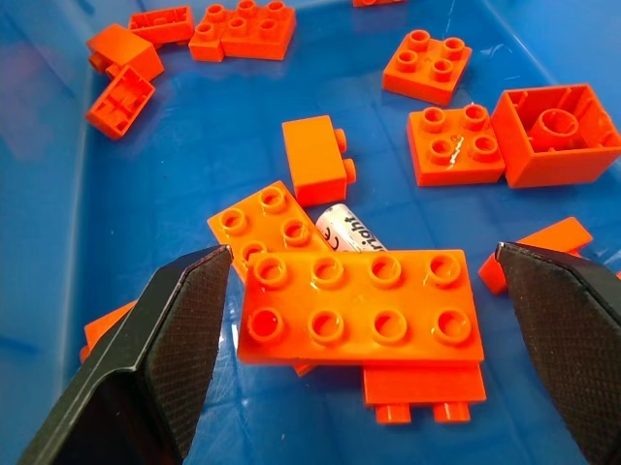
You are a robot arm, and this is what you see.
What is the true length of the orange plate at column 331, row 307, not its size in pixels?
=> 2.4 inches.
How far into the scene is the orange plate at column 331, row 307, counting from the camera?
=> 3.9 inches.
gripper aperture needed for the orange plate at column 331, row 307?
=> 1.1 inches.
Can you estimate how far the orange plate at column 331, row 307 is from the battery at column 342, row 228?
=> 1.4 inches.
From this vantage point, how far off is the battery?
=> 5.1 inches.
